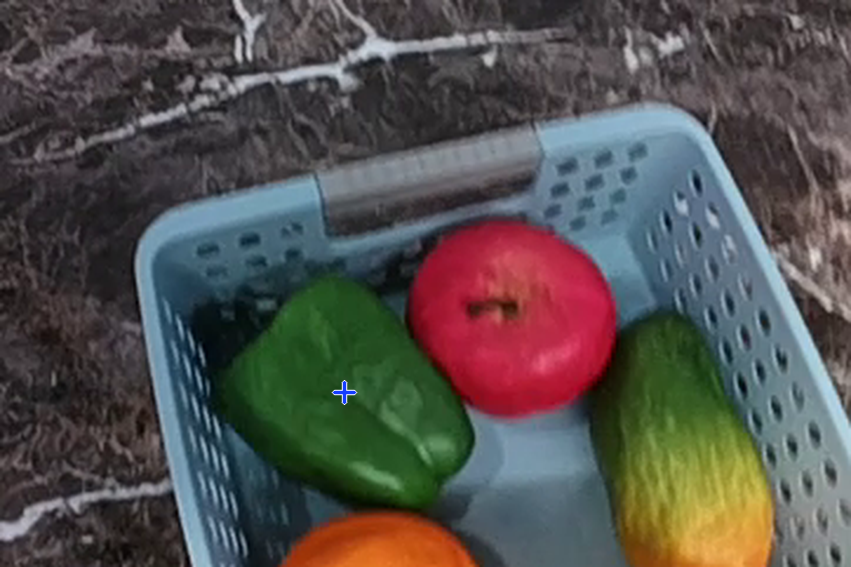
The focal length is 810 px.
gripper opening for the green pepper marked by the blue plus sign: 8.0 cm
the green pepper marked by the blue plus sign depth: 25.5 cm
